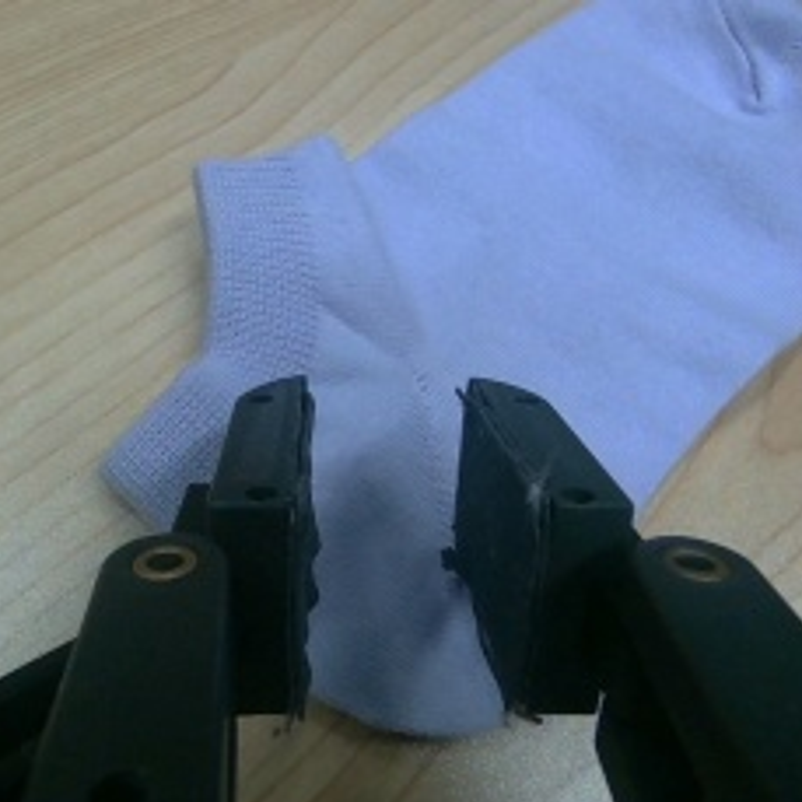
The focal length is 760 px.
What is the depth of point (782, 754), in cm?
5.0
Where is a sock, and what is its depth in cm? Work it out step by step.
Location: (607, 225)
Edge pixels: (306, 144), (683, 446)
Size in the image = √((683 − 306)² + (446 − 144)²) = 483 px
Actual size ≈ 8.5 cm
Depth = focal length × actual size / size in the image = 760 × 8.5 / 483 = 13.4 cm
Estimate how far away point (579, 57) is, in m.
0.166
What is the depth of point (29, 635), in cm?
10.9
